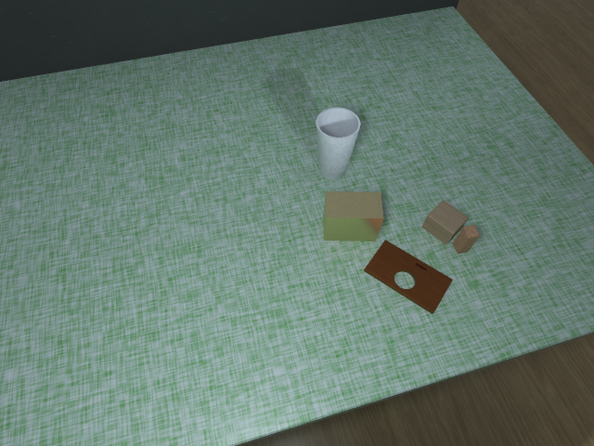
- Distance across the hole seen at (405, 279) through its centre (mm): 31
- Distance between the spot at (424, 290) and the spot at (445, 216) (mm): 120
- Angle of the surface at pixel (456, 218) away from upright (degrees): 90
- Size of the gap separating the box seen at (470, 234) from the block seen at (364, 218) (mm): 120
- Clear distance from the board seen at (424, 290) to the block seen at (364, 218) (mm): 11
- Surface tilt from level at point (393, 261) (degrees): 0
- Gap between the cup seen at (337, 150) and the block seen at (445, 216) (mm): 155
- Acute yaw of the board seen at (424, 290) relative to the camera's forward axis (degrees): 54
